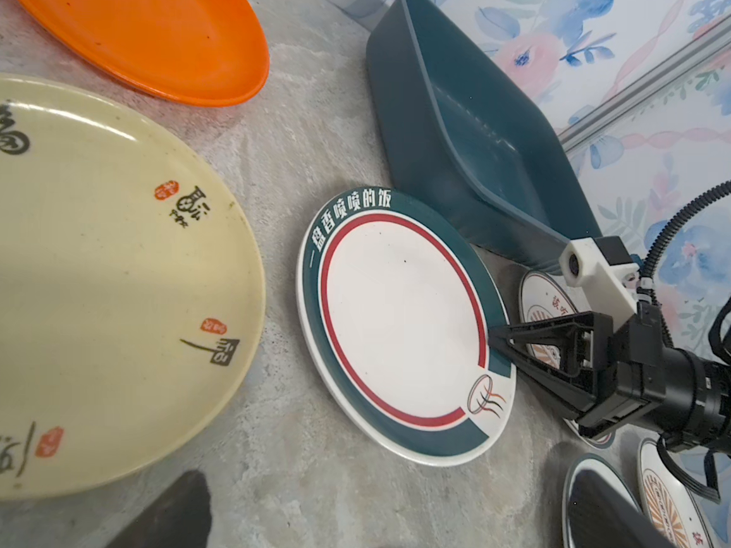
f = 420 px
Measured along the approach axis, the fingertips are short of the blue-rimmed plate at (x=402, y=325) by 18.0 cm.
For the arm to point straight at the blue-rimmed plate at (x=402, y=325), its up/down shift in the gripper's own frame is 8.9 cm down.
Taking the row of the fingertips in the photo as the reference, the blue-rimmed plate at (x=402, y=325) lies above it.
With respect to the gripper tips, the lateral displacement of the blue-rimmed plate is 0.8 cm to the right.
